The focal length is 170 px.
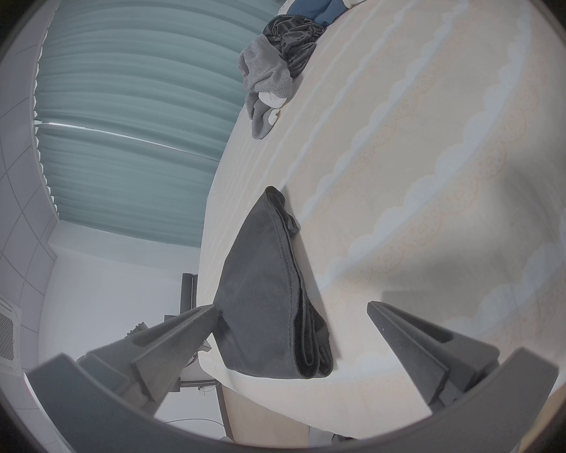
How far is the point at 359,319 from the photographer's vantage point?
10.2 cm

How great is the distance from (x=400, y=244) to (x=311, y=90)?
26.5cm

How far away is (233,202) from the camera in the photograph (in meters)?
0.496

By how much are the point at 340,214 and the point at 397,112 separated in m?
0.099

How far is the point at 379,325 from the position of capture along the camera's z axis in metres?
0.074

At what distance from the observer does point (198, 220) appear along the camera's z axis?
2159 millimetres

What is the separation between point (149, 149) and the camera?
1265 millimetres

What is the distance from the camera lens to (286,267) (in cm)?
16.3

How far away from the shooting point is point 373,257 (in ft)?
0.343

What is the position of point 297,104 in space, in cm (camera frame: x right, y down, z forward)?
(2.4, -21.4, 24.9)

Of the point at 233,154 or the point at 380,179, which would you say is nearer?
the point at 380,179

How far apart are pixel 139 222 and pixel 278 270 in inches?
103.80

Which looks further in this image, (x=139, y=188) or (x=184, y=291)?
(x=184, y=291)

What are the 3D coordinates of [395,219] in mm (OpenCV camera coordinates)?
(73, -4, 96)

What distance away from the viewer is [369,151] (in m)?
0.120

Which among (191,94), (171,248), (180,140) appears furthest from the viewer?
(171,248)

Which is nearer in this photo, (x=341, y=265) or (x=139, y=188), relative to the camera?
(x=341, y=265)

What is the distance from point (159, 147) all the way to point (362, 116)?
6.061 ft

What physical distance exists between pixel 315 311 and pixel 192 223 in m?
2.417

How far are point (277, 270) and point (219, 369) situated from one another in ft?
1.475

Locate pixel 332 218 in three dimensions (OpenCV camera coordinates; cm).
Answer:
(4.5, -0.7, 14.5)

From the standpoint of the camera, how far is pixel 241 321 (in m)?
0.244

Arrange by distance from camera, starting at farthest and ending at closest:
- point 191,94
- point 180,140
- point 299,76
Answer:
point 180,140
point 191,94
point 299,76
